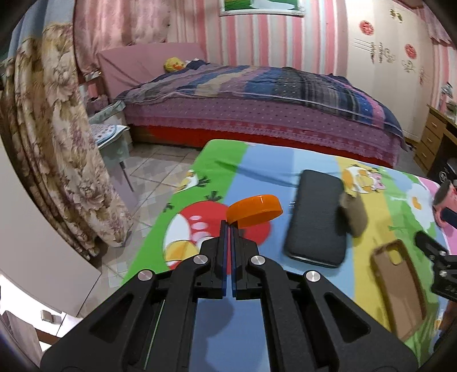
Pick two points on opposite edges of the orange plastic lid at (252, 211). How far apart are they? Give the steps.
True size ≈ 3.7 cm
Edges: (226, 218), (280, 204)
Size in the image = √((280 − 226)² + (218 − 204)²) = 56 px
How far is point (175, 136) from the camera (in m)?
1.256
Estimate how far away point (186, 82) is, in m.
1.142
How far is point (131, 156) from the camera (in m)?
1.366
